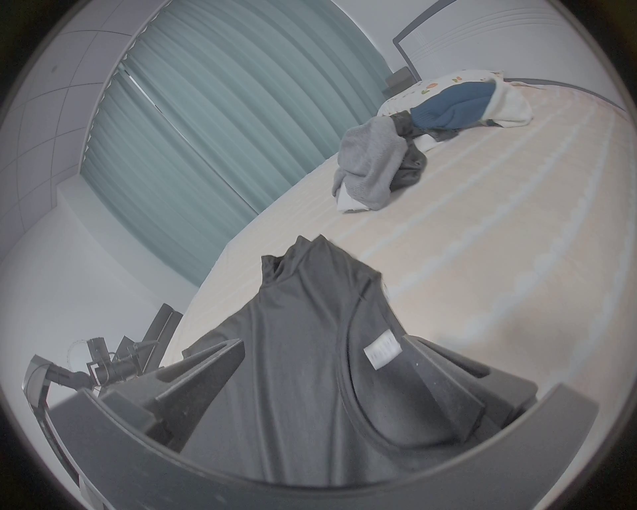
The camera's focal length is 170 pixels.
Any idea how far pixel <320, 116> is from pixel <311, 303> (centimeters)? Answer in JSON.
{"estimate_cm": 145.0}
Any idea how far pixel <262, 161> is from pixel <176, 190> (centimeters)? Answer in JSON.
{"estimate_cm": 98.1}
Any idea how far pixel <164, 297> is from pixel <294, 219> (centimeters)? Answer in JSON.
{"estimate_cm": 231.3}
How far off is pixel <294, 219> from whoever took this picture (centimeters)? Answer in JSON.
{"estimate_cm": 57.8}
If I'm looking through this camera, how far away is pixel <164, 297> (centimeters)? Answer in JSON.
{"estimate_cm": 171.5}
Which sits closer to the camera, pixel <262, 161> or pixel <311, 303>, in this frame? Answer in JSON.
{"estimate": "pixel <311, 303>"}
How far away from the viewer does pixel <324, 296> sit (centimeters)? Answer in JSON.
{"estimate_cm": 22.8}
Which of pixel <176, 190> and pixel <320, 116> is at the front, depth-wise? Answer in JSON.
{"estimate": "pixel <320, 116>"}
